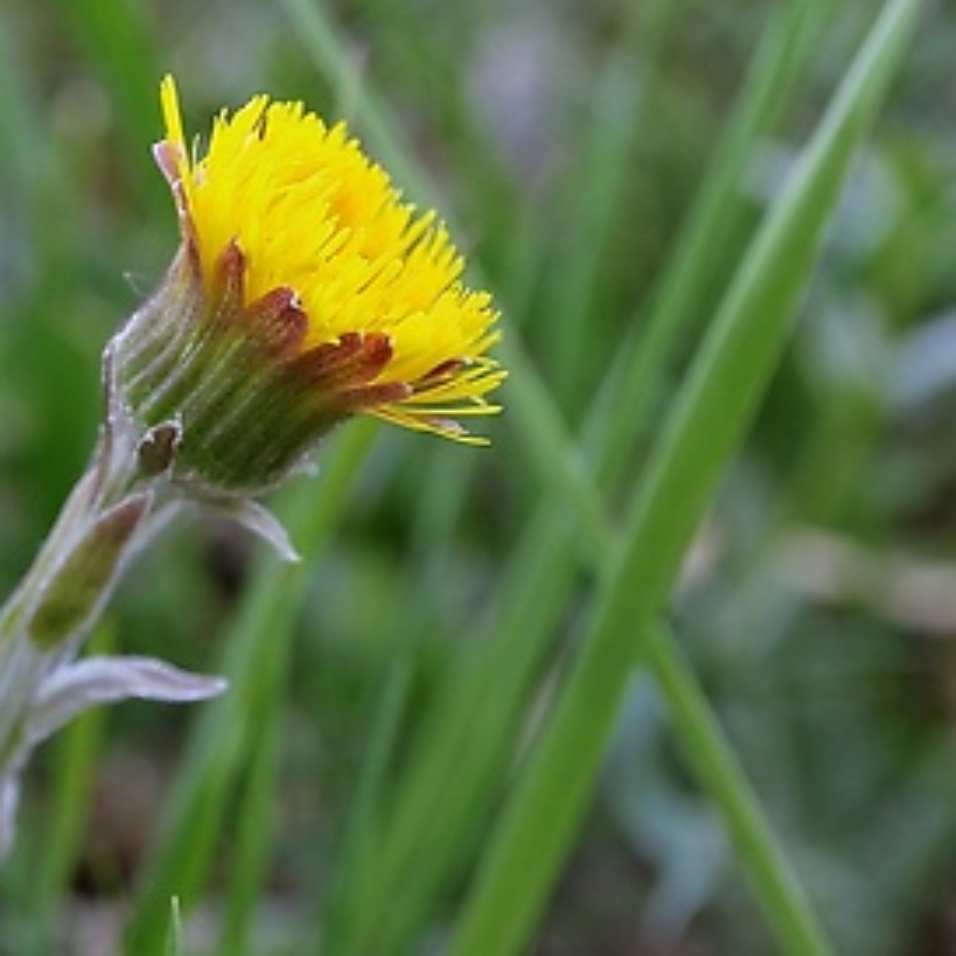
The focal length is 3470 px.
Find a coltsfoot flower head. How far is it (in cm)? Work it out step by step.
Position in the image: (295, 306)
Endpoints: (285, 103), (299, 463)
Size in the image = sqrt((299 - 285)^2 + (463 - 103)^2) = 360 px
Physical size: about 1.7 cm
Distance = focal length * physical size / size in the image = 3470 * 1.7 / 360 = 16.4 cm
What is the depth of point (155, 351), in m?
0.17
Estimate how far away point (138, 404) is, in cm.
16.8
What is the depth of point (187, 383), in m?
0.17
